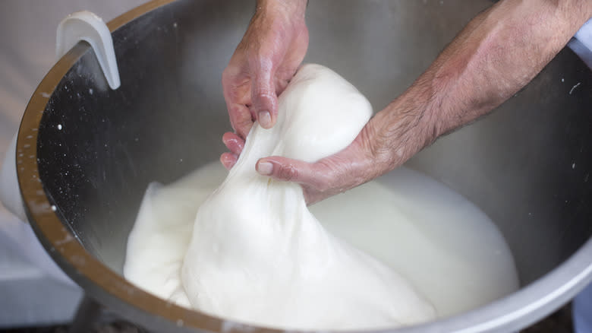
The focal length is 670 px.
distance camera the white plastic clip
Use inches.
29 inches.
